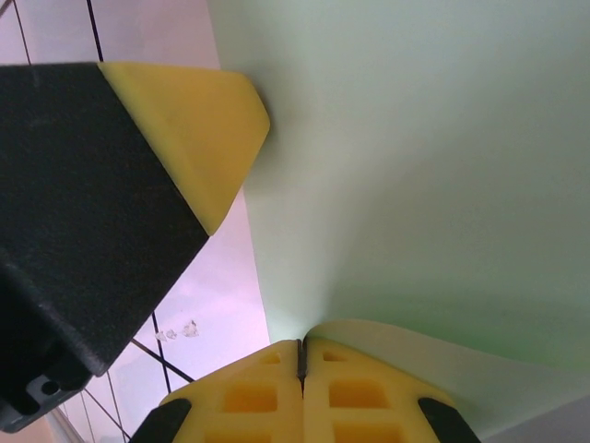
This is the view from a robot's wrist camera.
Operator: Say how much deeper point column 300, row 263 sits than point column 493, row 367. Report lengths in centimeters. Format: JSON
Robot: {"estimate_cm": 3.0}
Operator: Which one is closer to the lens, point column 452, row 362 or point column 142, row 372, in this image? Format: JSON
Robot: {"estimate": "point column 452, row 362"}
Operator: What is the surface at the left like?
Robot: Pale pinkish-white with dark lines, like tiles
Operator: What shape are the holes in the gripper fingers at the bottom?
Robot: The larger holes are roughly rectangular with rounded corners.
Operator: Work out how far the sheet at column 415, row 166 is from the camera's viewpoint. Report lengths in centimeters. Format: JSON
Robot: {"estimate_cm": 7.4}
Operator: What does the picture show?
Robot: A close-up view of yellow gripper fingers at a pale green sheet with a curled edge, with a black and yellow object at the left and a pale, dark-lined surface behind.
